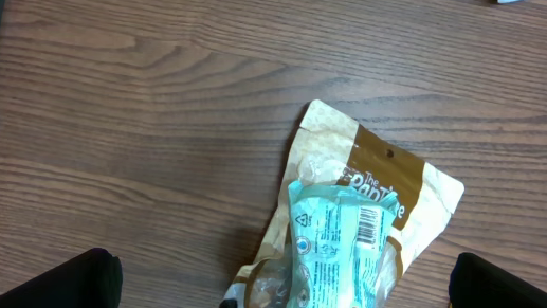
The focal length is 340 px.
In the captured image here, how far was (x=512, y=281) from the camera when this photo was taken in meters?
0.074

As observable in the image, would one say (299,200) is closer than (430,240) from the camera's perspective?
Yes

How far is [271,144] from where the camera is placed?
0.972 feet

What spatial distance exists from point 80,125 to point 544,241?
0.416 metres

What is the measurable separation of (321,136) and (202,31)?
13.7 centimetres

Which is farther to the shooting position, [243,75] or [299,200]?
[243,75]

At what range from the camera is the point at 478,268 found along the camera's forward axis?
0.083m

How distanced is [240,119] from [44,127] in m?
0.171

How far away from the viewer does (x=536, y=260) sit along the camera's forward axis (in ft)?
0.968

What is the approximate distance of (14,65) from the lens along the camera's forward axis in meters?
0.298

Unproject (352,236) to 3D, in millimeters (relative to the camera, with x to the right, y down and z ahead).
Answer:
(55, 57, 240)

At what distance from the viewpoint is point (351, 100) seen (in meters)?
0.294

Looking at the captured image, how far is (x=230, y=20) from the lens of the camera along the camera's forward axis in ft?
0.965

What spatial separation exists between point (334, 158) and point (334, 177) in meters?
0.014

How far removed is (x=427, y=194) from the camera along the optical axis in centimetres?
28.1

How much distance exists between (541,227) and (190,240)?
0.305m

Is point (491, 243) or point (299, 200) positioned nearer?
point (299, 200)

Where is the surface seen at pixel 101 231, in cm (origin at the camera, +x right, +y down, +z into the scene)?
(-15.0, 6.7, 30.1)

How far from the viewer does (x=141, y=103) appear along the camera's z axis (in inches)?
11.70

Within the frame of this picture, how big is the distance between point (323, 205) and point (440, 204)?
0.114 meters

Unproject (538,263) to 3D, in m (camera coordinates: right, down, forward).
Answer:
(0.231, 0.095, 0.295)
